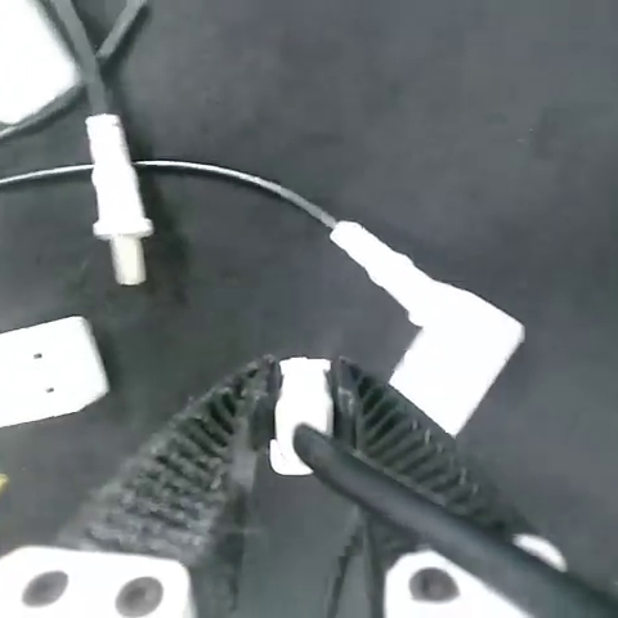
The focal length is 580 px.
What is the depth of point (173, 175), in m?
0.19
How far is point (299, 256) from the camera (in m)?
0.19
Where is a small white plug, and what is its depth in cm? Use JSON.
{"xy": [304, 401], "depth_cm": 12.0}
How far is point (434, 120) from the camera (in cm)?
18.4
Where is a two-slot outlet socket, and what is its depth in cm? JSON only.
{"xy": [19, 375], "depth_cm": 19.6}
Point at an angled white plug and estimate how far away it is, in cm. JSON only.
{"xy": [452, 348], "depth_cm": 16.8}
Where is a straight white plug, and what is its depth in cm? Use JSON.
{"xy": [111, 195], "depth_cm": 18.0}
